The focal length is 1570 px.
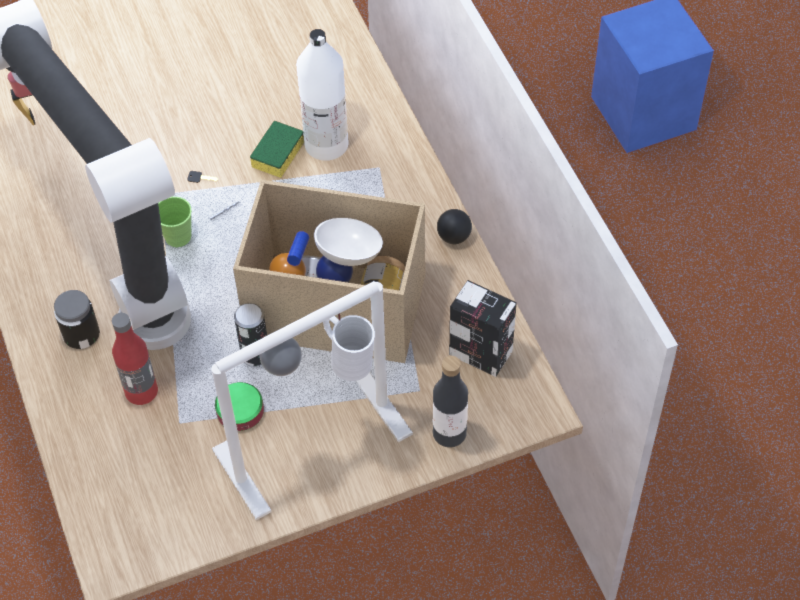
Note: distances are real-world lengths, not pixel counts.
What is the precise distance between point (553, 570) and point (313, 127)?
47.15 inches

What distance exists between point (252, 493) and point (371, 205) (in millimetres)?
551

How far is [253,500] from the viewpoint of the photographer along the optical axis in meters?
2.68

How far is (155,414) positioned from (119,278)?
251 mm

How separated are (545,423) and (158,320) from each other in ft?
2.37

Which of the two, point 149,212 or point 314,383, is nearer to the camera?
point 149,212

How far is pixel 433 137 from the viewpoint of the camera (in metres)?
3.64

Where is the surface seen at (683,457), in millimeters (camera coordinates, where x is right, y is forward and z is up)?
(673, 3715, -374)

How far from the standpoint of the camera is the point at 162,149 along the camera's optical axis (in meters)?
3.14

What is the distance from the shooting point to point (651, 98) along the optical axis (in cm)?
408.0

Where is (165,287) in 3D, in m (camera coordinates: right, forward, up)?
(-0.415, 2.774, 0.022)

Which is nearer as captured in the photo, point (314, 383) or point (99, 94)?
point (314, 383)

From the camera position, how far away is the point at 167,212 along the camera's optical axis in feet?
9.81

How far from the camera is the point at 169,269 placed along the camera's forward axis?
2798 mm

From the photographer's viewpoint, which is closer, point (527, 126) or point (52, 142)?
point (527, 126)

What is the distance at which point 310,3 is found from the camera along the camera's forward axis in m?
3.36

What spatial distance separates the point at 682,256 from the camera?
4045mm
